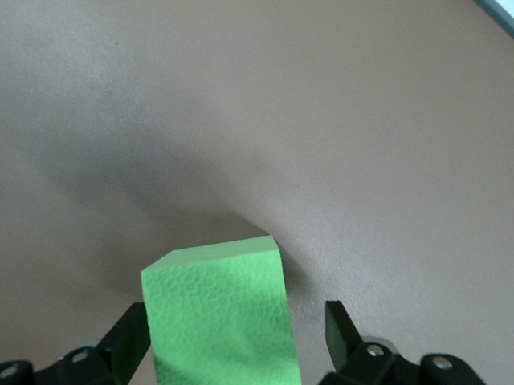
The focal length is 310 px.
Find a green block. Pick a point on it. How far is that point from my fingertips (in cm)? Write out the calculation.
Where the fingertips would meet: pixel (238, 306), depth: about 16.4 cm
Green block: pixel (217, 300), depth: about 12.7 cm
Ahead = object depth - fingertip depth = 12.7 - 16.4 = -3.7 cm
Right of the fingertips: about -0.6 cm
Down from the fingertips: about -1.6 cm
Straight-line distance = sqrt(ahead^2 + right^2 + down^2) = sqrt((-3.7)^2 + (-0.6)^2 + (-1.6)^2) = 4.1 cm
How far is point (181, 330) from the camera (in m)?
0.12
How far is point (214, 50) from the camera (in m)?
0.19
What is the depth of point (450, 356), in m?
0.10
